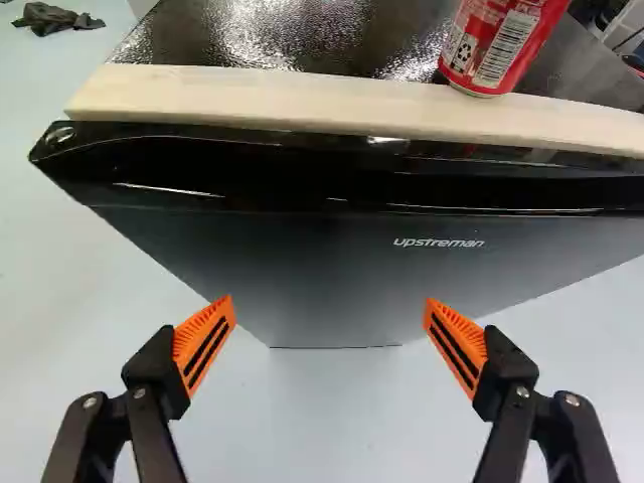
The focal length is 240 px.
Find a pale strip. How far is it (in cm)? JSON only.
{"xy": [188, 95], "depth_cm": 14.1}
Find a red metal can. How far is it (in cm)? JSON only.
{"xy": [497, 35], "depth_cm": 13.4}
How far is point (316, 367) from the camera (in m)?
0.79
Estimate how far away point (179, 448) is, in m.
0.66
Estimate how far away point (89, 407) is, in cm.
9.7
